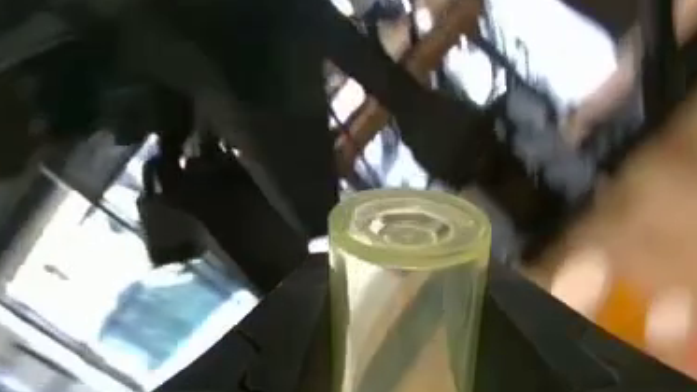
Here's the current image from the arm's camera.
At what distance from the camera does the pale yellow-green bottle at pixel (406, 337) appear? Answer in metres.
0.086 m from the camera.

Of pixel (226, 236) and pixel (425, 172), which sits deeper in the scene?
pixel (425, 172)

Pixel (32, 357) — depth? Answer in metres.
4.127 m from the camera.

Okay, pixel (128, 330) versus pixel (46, 116): which one's closer to the camera?
Pixel (46, 116), it seems.

Quick check: how far is pixel (425, 172) from the pale yellow-green bottle at pixel (406, 337)? Answer in metres.
Around 0.487 m.

